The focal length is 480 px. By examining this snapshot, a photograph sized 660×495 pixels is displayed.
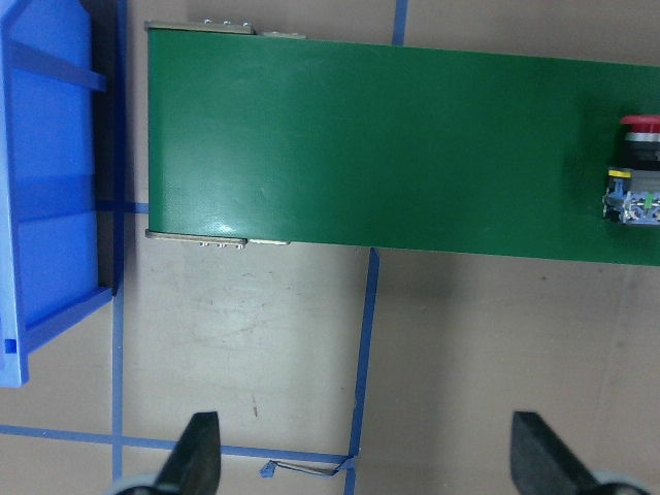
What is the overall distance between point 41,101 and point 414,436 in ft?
1.429

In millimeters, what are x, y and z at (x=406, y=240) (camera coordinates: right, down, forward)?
(58, -7, 372)

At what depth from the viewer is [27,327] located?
337 mm

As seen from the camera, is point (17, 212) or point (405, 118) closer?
point (17, 212)

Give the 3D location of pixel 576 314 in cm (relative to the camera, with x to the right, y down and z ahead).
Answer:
(23.3, 6.2, 45.5)

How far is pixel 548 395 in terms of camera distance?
1.546 ft

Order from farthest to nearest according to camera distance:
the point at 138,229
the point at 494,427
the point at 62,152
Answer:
1. the point at 494,427
2. the point at 138,229
3. the point at 62,152

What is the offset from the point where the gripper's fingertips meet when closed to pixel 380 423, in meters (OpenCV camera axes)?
(0.035, 0.117, 0.318)

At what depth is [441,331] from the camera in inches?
18.11

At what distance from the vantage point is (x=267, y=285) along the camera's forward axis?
0.453 metres

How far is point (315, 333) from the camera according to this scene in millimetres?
462

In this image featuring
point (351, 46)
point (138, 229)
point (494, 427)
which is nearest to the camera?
point (351, 46)

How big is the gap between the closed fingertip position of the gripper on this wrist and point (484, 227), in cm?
24.7

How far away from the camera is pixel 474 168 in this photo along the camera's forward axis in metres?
0.364

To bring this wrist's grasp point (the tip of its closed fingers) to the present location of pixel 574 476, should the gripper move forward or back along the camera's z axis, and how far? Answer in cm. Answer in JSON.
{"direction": "back", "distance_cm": 5.0}

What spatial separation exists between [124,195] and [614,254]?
42.0 centimetres

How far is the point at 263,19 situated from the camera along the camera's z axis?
409 millimetres

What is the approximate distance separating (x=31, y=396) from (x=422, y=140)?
0.449 metres

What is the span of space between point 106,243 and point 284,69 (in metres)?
0.236

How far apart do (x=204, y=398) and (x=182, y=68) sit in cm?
30.8

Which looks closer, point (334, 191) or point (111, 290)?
point (334, 191)

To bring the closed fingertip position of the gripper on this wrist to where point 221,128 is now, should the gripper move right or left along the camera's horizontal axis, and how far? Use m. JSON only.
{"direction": "left", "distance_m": 0.096}

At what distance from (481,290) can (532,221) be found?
0.103 meters

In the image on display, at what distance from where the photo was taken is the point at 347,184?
0.367 m

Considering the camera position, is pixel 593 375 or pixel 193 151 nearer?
pixel 193 151

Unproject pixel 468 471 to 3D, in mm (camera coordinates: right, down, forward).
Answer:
(139, 227, 488)

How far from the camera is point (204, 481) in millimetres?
128
